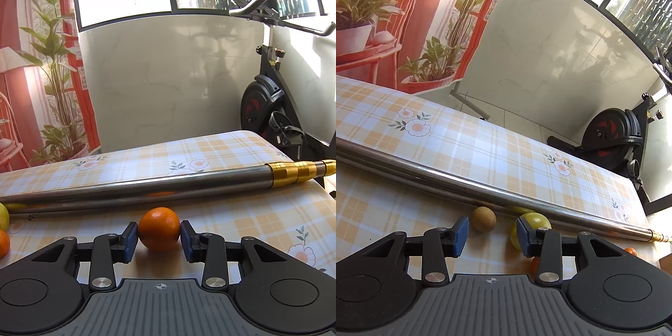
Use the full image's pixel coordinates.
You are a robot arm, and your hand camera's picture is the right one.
1. distance camera the point at 375,259
Answer in a sentence.
It's about 59 millimetres away.
2. distance camera the small brown round fruit at 484,219
Answer in a sentence.
It's about 200 millimetres away.
3. distance camera the point at 539,226
Answer in a sentence.
It's about 196 millimetres away.
4. distance camera the point at 615,155
Answer in a sentence.
It's about 1007 millimetres away.
5. distance camera the point at 477,14
Answer in a sentence.
It's about 683 millimetres away.
6. distance camera the point at 517,246
Answer in a sentence.
It's about 202 millimetres away.
7. What is the true 3D distance from the small brown round fruit at 484,219 to the point at 375,259? Answer in a sentence.
It's about 145 millimetres.
